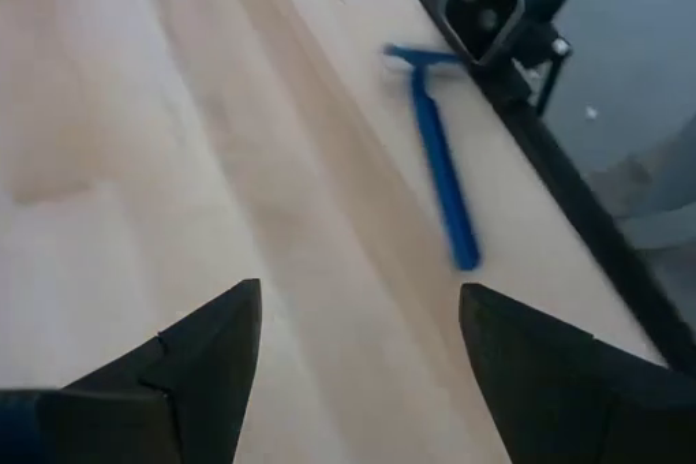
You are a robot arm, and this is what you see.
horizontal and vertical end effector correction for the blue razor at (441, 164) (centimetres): right: 4.9, up: 0.7
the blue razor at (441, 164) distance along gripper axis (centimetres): 12.0
